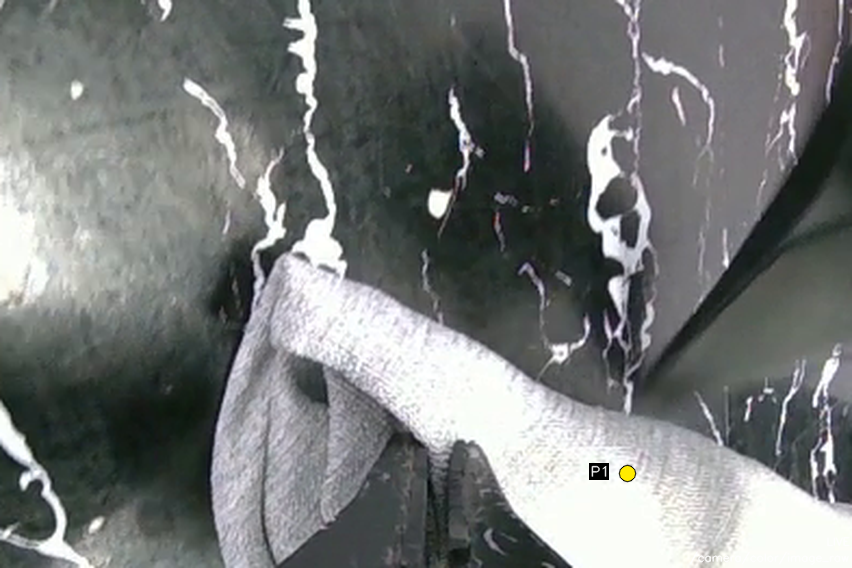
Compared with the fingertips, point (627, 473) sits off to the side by 1.6in right.
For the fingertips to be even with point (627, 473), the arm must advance 0.9in.
